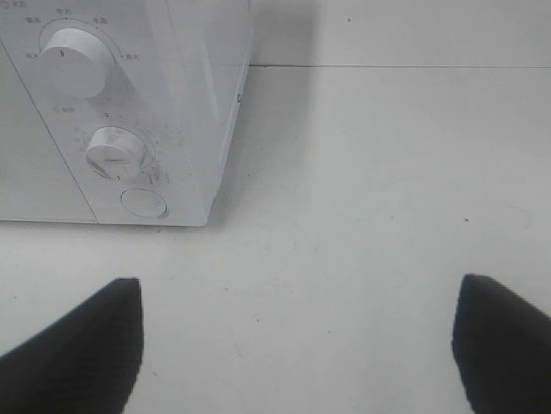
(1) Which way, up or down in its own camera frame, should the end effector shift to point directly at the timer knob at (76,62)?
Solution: Up.
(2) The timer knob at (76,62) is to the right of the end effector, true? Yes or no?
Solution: No.
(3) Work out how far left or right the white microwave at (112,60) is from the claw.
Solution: 105 mm left.
